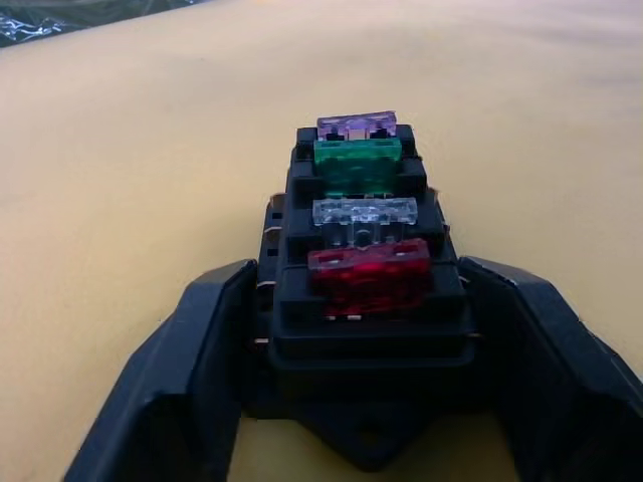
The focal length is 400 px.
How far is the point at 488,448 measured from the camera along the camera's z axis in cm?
8.2

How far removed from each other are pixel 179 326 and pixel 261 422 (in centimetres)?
2.9

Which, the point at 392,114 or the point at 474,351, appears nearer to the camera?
the point at 474,351

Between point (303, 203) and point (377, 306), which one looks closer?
point (377, 306)

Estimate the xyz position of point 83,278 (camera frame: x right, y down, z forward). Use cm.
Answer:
(-6.5, 1.1, 11.0)

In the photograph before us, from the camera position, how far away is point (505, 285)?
7.3cm

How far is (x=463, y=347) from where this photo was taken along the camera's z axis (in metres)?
0.07

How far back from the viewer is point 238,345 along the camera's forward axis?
7.7 centimetres

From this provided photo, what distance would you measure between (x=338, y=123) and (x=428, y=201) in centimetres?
3.5

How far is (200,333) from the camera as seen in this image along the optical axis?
0.207 ft

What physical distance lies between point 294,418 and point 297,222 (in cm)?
4.2

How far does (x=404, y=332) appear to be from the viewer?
0.07m

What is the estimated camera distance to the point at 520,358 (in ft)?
0.22

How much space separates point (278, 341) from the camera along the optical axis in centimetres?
7.2

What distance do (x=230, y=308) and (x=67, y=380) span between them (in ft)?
0.15

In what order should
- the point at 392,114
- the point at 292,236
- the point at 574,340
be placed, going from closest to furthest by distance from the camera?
the point at 574,340, the point at 292,236, the point at 392,114

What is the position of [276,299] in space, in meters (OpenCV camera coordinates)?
(-0.008, 0.011, 0.075)

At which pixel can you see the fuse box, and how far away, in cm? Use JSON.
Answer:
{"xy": [364, 332], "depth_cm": 7.2}
